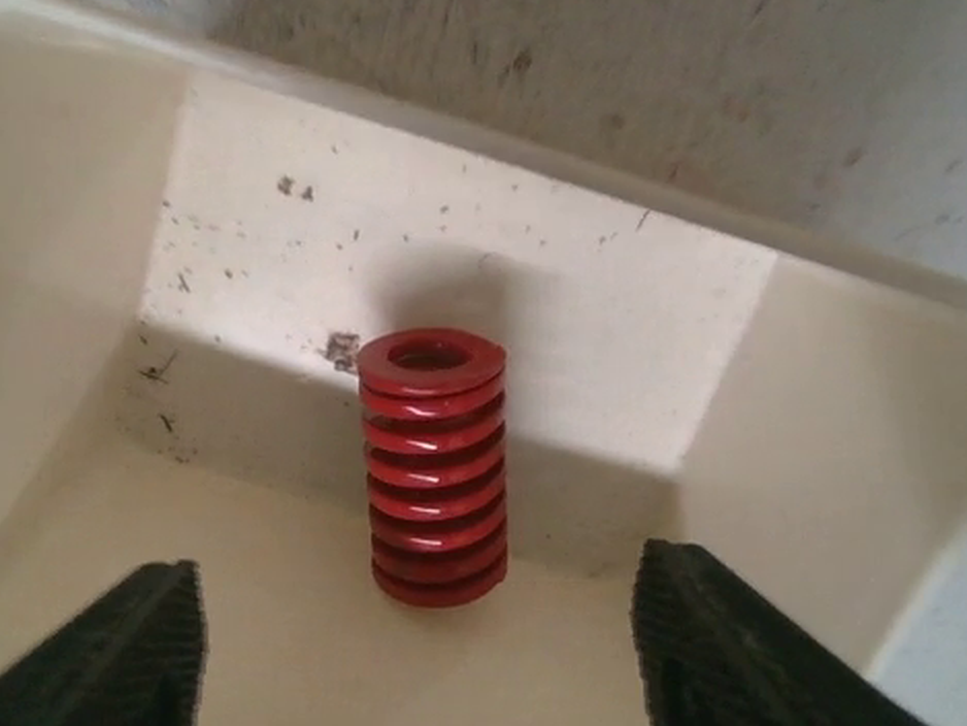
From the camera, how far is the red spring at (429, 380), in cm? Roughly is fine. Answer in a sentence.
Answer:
It's 15 cm away.
